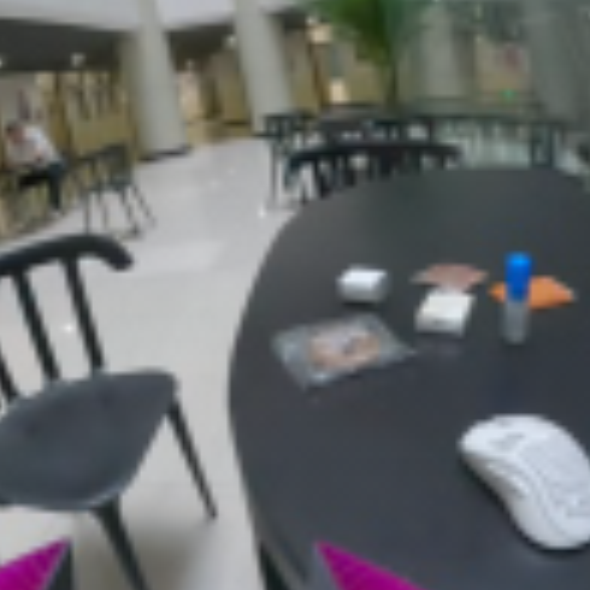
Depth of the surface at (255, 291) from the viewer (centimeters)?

67.7 centimeters

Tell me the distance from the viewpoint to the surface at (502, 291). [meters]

0.594 meters

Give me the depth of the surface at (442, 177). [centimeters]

128.6 centimeters

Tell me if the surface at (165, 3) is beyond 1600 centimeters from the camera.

no

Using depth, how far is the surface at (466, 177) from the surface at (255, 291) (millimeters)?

828 millimeters

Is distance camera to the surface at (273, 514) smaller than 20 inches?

yes

